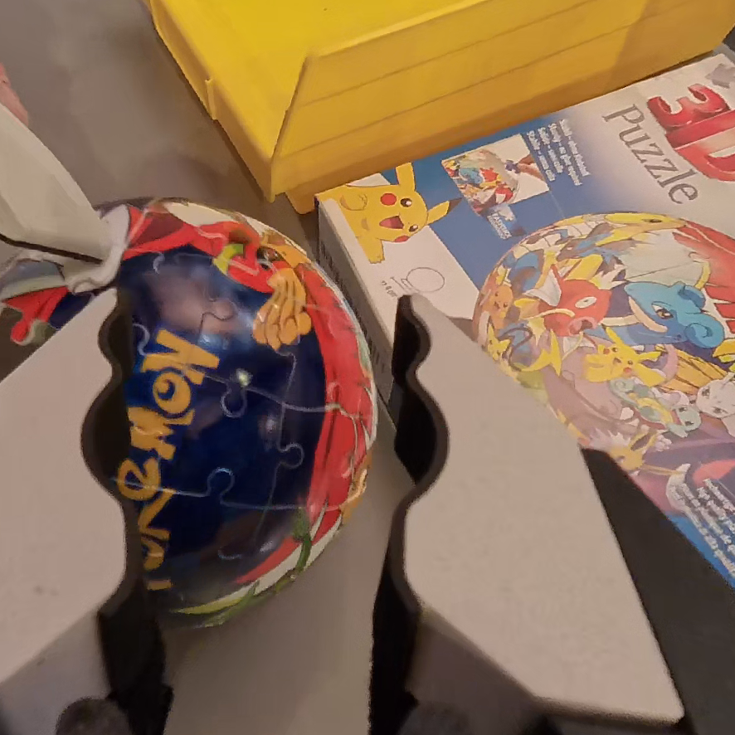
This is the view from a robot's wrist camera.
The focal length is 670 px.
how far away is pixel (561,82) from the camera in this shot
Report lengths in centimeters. Depth: 35.0 centimeters.
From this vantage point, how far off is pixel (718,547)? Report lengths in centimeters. It's 22.3 centimeters away.
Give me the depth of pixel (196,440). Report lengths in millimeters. 144 millimeters.
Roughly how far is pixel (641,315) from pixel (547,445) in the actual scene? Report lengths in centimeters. Straight line: 17.9 centimeters.
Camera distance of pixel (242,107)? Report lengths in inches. Close to 11.5 inches.
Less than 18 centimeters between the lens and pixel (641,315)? nope
